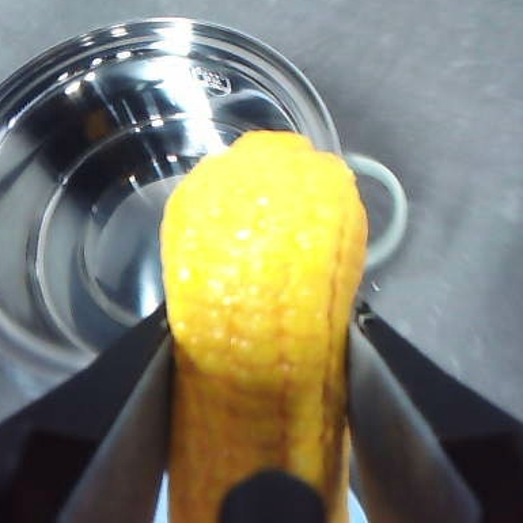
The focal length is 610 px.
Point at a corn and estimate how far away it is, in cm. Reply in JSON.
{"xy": [265, 223], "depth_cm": 10.3}
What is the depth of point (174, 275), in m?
0.11
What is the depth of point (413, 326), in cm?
43.3
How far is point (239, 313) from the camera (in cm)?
10.0
